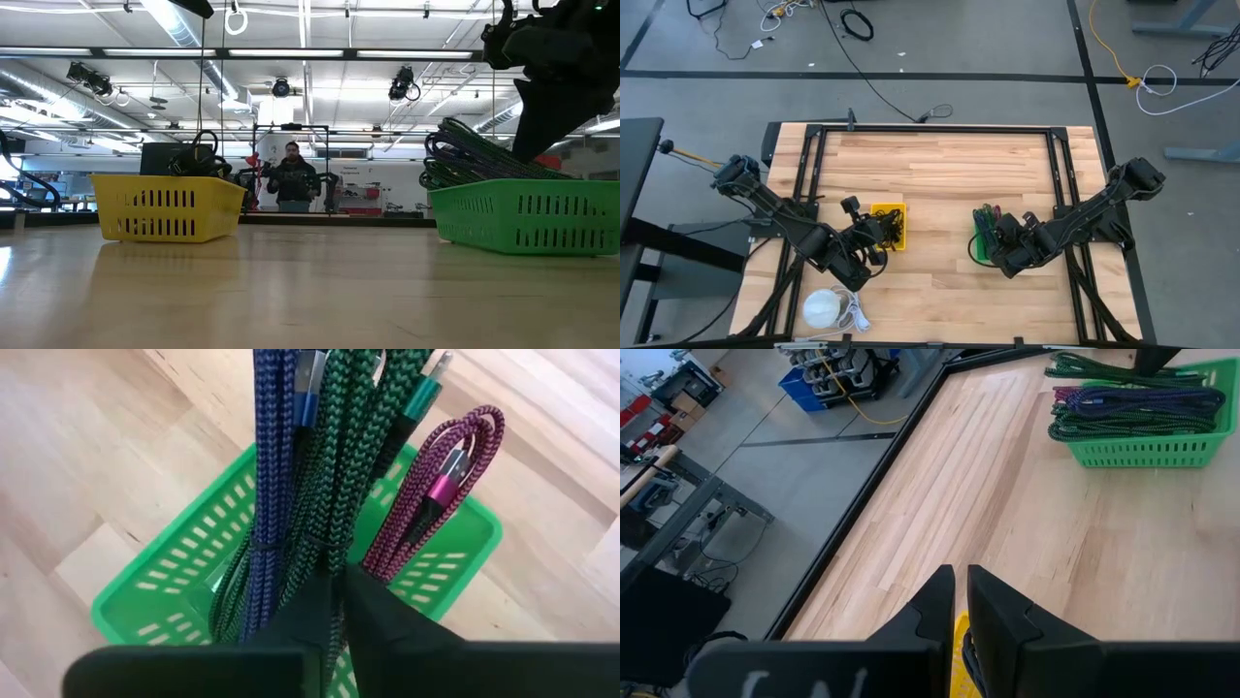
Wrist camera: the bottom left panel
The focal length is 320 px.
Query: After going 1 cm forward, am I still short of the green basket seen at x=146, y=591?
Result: yes
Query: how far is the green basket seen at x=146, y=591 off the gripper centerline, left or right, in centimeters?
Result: 8.6 left
